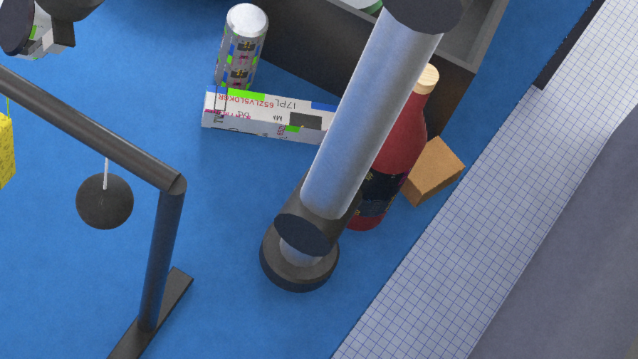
Compute the norm of the vector from the box at <431, 172> to point <315, 162>. (in feet) No need to be exact. Tell me briefly. Answer: Estimated: 1 foot.
Compute the norm of the vector from point <310, 44> to point <363, 326>. (in feet) No need to be exact. Tell me briefly. Answer: Estimated: 3 feet.
From where the camera sits, does the box at <431, 172> lie nearer than the ball at <105, 201>? Answer yes or no. Answer: No.
From where the camera sits, does point <363, 326> lie nearer than point <236, 58>? Answer yes or no. Answer: No.
How far does the camera sit from the can at <241, 46>? (in feet) No need to be exact. Tell me briefly. Answer: Estimated at 4 feet.
depth of point <136, 159>
(in feet) No need to be exact. Answer in a sentence. Answer: It's 3 feet away.
